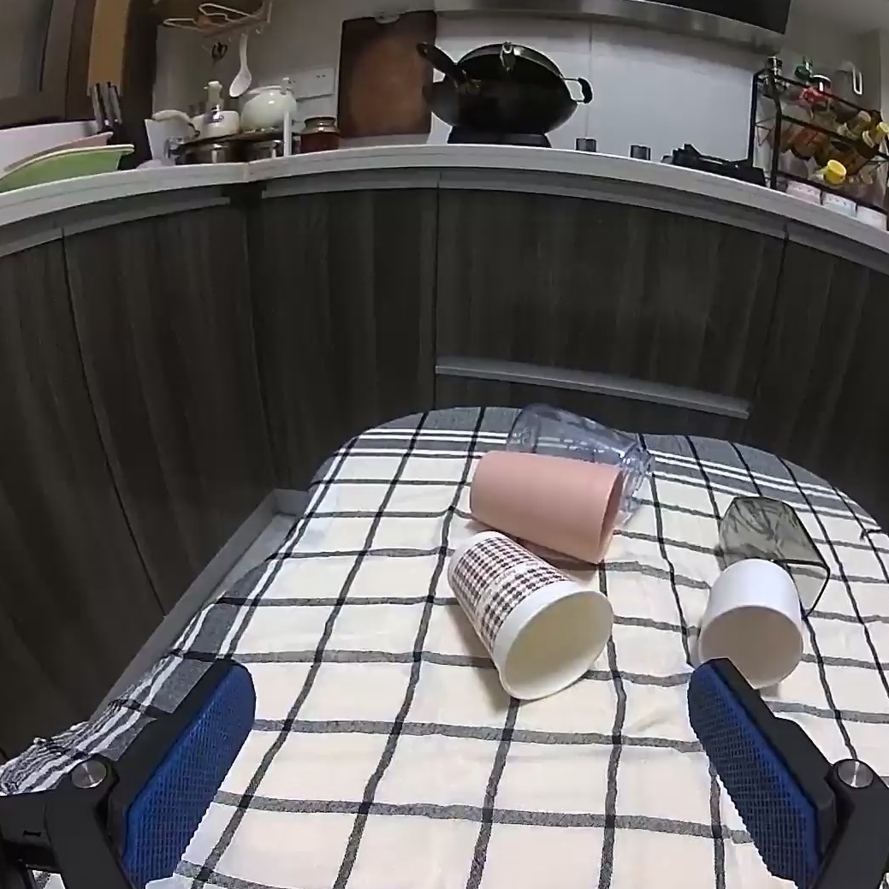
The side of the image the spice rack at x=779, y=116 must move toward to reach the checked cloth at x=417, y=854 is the left.
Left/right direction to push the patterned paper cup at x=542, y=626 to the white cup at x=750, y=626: right.
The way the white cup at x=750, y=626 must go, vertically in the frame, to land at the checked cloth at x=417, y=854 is down.
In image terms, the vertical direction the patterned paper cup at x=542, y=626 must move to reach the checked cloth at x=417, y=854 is down.
